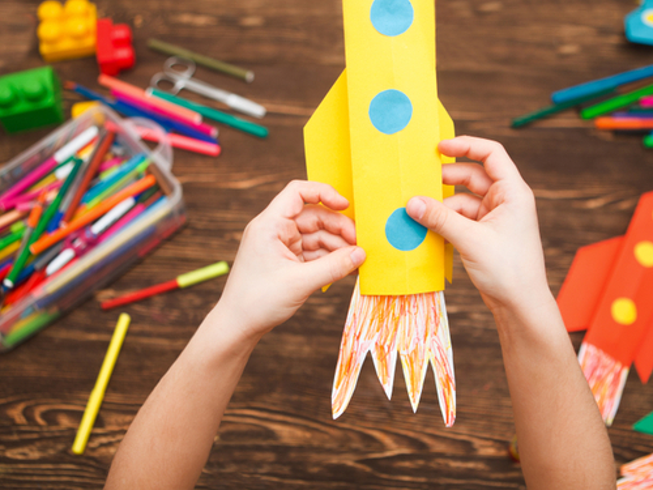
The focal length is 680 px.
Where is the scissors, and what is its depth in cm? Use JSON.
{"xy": [201, 86], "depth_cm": 68.2}
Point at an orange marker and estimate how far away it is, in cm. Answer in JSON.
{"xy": [92, 214], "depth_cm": 61.0}
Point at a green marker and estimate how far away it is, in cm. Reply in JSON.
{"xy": [42, 225], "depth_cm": 60.2}
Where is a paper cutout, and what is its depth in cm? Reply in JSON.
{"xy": [628, 295], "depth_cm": 60.0}
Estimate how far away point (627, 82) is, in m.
0.687
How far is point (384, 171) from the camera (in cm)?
46.2
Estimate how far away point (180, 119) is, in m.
0.661
